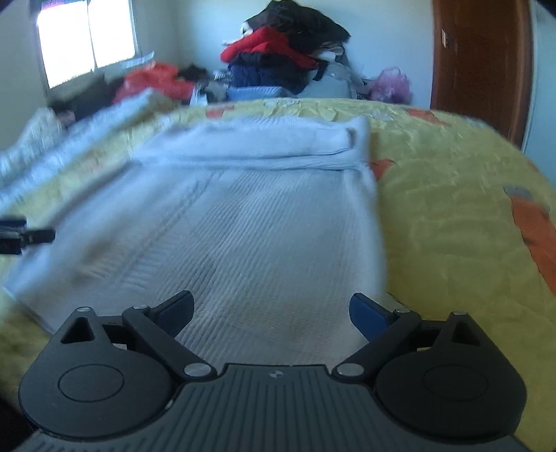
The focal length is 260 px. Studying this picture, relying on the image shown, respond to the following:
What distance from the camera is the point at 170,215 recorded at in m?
0.277

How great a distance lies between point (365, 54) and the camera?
1993 millimetres

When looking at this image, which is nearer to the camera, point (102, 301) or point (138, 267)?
point (102, 301)

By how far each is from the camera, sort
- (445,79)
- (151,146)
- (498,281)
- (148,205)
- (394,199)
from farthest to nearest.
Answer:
(445,79)
(151,146)
(148,205)
(394,199)
(498,281)

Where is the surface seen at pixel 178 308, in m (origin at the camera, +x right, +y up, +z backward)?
(-0.045, -0.037, -0.108)

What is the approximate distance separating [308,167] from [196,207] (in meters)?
0.148

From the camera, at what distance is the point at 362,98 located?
189.9 centimetres

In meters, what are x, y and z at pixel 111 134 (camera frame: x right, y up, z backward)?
(-0.485, 0.274, -0.619)

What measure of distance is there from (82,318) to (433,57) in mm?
2759

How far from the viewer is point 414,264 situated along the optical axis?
0.622ft

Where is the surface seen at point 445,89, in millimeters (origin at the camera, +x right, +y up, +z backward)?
(1544, 1281, -1805)

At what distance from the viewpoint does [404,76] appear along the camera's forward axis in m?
1.756

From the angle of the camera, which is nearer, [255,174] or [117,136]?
[255,174]

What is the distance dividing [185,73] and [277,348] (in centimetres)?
317.3

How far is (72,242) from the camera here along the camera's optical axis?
24.6cm

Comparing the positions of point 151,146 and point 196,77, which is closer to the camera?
point 151,146

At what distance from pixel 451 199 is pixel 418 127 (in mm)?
284

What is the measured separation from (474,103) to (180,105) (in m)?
2.468

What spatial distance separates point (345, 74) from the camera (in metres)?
1.773

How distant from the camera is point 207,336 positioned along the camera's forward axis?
153 mm

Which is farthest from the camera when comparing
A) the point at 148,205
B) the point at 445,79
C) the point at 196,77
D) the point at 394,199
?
the point at 196,77

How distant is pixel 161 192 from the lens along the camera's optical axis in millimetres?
329

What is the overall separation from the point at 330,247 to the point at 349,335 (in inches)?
3.22
